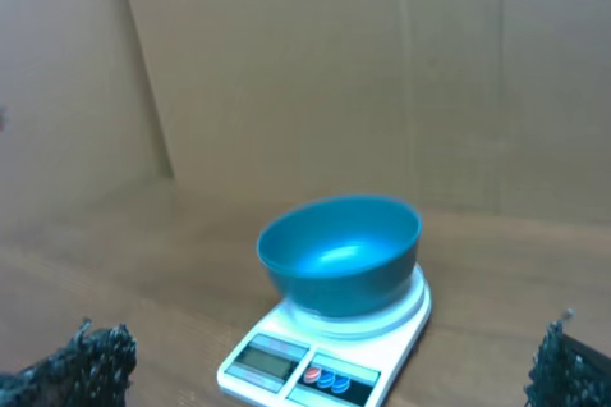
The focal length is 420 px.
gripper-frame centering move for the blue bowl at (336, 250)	left: 0.3 centimetres, then down: 18.6 centimetres
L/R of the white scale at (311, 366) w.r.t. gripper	left
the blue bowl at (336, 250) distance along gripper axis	34.8 centimetres
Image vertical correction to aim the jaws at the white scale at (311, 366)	down
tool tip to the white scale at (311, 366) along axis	20.1 centimetres
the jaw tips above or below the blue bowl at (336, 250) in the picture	below
